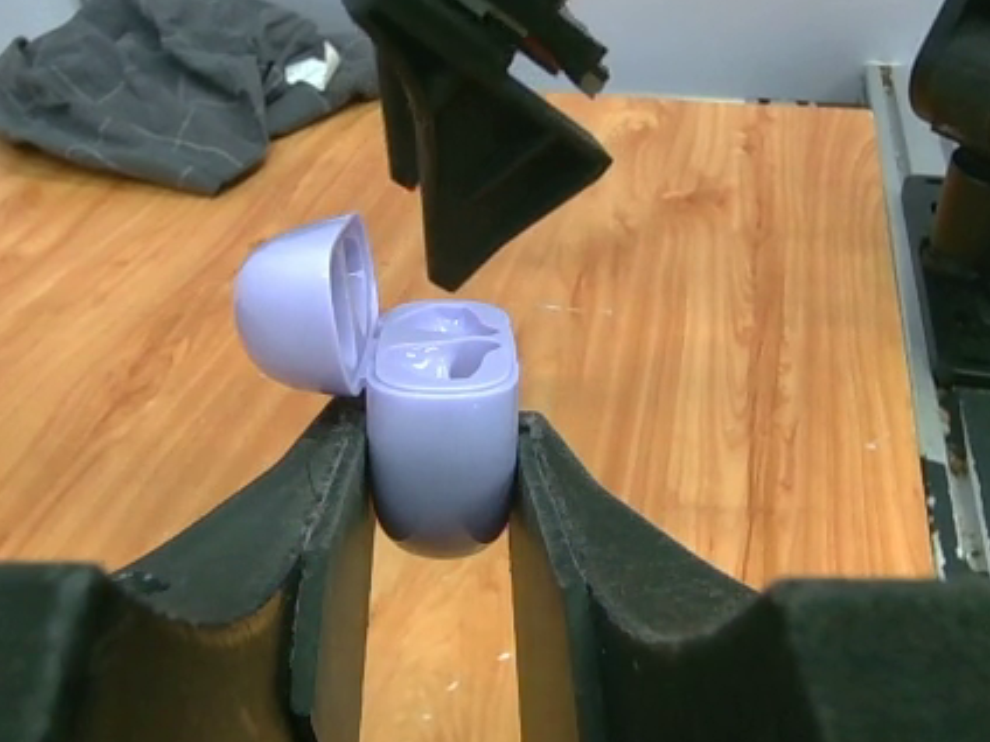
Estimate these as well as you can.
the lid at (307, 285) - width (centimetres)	2.0
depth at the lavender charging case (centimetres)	11.8
